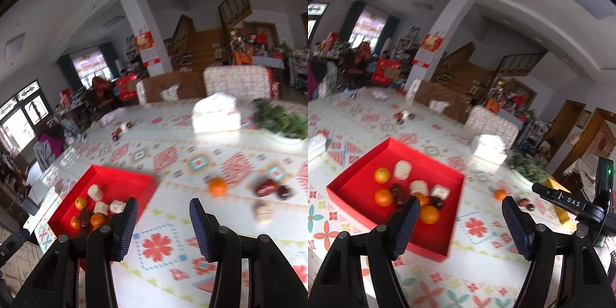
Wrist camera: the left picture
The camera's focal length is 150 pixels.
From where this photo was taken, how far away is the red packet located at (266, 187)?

Estimated at 19.1 cm.

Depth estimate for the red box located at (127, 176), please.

Somewhere near 35.3 cm.

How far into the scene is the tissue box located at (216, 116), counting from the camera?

Maybe 37.4 cm.

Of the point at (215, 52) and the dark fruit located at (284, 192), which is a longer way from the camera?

The point at (215, 52) is more distant.

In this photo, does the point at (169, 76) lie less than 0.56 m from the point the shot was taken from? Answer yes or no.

no

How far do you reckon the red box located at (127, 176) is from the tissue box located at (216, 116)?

I get 29.1 cm.

